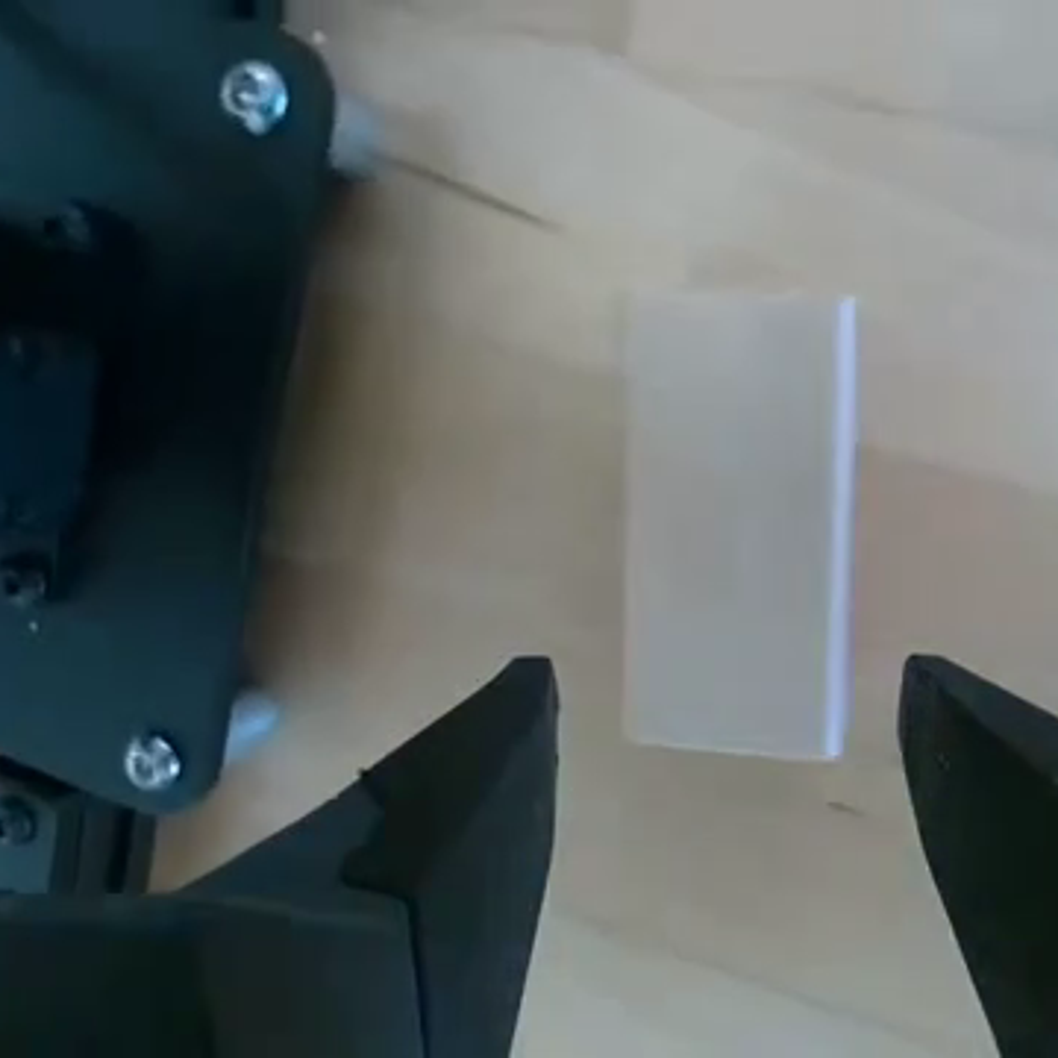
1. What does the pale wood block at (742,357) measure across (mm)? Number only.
36
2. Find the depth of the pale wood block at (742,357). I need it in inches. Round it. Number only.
6
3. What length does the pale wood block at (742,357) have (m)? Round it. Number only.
0.07
